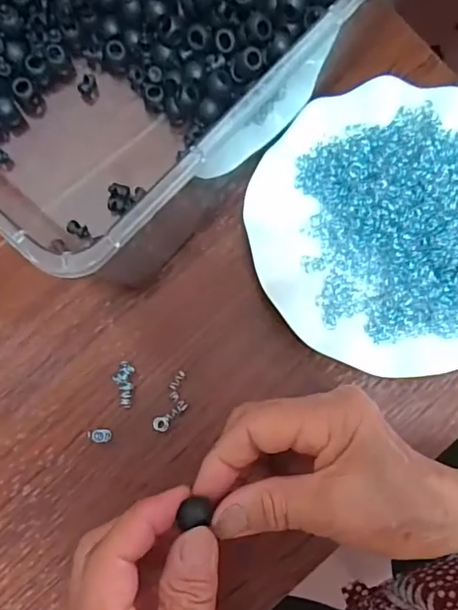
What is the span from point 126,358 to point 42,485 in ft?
0.305

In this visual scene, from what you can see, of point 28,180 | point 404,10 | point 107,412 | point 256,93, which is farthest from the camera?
point 404,10

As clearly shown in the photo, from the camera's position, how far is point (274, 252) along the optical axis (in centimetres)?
31.7

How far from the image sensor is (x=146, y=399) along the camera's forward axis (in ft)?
1.031

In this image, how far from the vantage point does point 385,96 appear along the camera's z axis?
0.335m

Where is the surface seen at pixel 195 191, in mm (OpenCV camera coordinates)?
(-19, -67, 331)

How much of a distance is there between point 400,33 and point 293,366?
0.785 ft

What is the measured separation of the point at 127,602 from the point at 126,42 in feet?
1.074

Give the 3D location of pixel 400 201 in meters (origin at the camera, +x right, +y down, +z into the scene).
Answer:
(0.105, -0.060, 0.309)

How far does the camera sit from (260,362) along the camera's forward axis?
31.9cm

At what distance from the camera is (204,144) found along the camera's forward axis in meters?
0.199

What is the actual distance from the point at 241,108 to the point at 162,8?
175 mm

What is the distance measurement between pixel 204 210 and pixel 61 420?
16.2 cm

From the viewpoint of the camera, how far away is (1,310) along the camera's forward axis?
338 millimetres

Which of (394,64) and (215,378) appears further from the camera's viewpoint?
(394,64)

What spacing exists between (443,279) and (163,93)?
21.1 centimetres

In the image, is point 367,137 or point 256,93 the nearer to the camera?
point 256,93

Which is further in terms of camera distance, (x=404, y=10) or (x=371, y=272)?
(x=404, y=10)

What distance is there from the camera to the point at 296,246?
0.323 m

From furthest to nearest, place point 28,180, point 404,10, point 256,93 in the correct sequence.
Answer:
point 404,10 → point 28,180 → point 256,93

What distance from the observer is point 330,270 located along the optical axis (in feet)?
1.056

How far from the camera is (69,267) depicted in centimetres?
18.9

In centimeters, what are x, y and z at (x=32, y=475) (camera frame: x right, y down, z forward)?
(-12.1, 10.7, 30.5)
